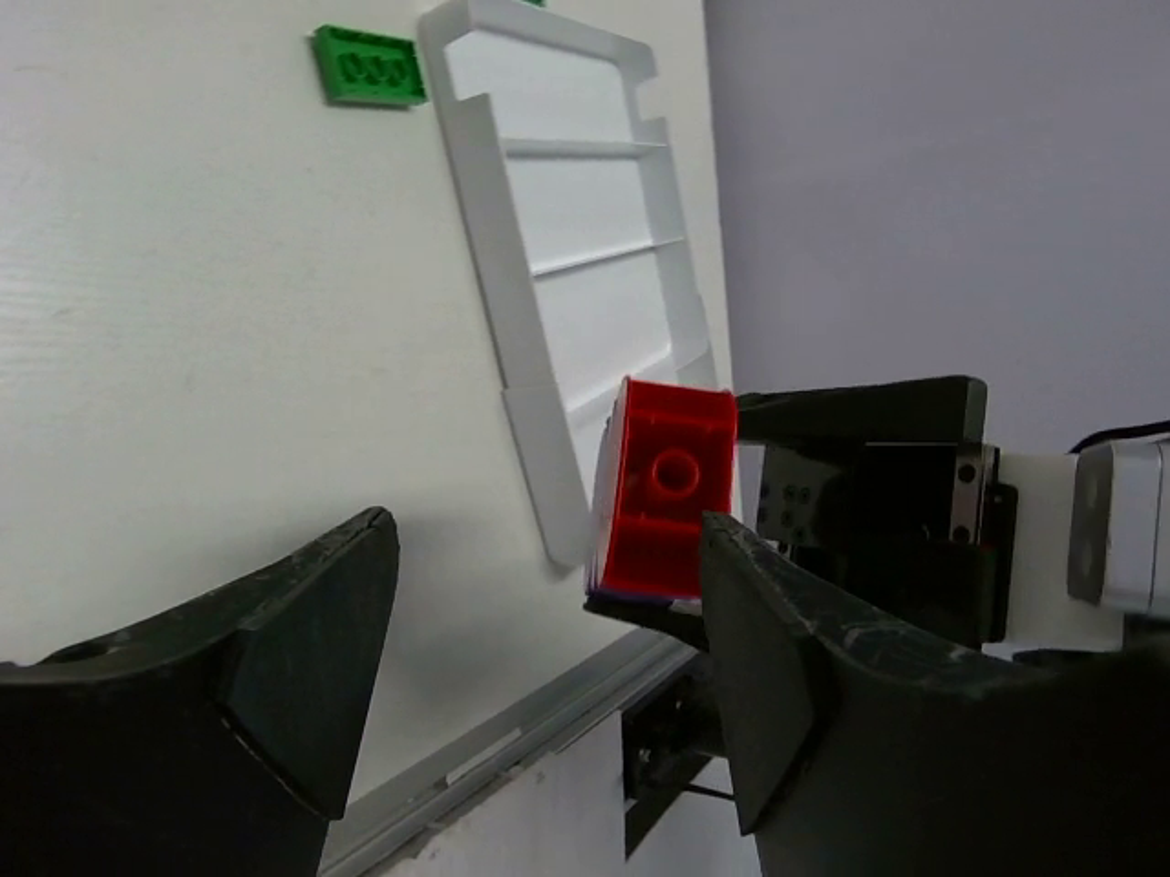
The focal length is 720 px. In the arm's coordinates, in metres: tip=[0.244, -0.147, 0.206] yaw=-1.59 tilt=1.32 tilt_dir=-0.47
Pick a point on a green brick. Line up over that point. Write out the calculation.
Green brick: at (368, 68)
Where the gripper would land: (73, 541)
Error right in the picture ≈ 0.096 m
Error up in the picture ≈ 0.241 m
Picture right, in the arm's axes = (cos(yaw), sin(yaw)) = (cos(-1.59), sin(-1.59)) = (-0.019, -1.000)
Picture up, in the arm's axes = (-sin(yaw), cos(yaw)) = (1.000, -0.019)
Move = error right · picture right + error up · picture up = 0.096 · (-0.019, -1.000) + 0.241 · (1.000, -0.019) = (0.239, -0.101) m
Goal = tip + move = (0.244, -0.147) + (0.239, -0.101) = (0.483, -0.248) m
Length of the move = √(0.239² + (-0.101)²) = 0.259 m
Lined up before the move (within 0.02 m)? 0.259 ≥ 0.02, so no
